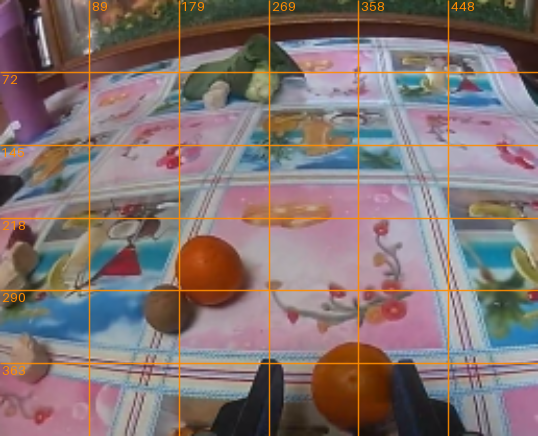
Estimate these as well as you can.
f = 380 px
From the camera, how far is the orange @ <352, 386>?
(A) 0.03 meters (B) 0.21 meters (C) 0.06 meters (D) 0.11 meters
(D) 0.11 meters
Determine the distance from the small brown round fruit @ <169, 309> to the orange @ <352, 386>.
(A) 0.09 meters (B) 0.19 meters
(A) 0.09 meters
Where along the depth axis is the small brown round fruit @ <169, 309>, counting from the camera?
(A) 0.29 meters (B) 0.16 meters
(B) 0.16 meters
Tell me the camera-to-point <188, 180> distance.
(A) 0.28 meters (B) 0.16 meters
(A) 0.28 meters
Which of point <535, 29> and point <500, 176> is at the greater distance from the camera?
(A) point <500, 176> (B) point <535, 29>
(B) point <535, 29>
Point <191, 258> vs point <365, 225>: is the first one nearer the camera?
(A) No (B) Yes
(B) Yes
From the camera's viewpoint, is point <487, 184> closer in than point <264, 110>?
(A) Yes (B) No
(A) Yes
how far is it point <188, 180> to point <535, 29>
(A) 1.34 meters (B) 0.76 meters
(A) 1.34 meters
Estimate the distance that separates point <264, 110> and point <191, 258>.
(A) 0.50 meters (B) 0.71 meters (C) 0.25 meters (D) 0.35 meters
(C) 0.25 meters
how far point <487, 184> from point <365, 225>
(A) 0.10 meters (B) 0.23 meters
(A) 0.10 meters
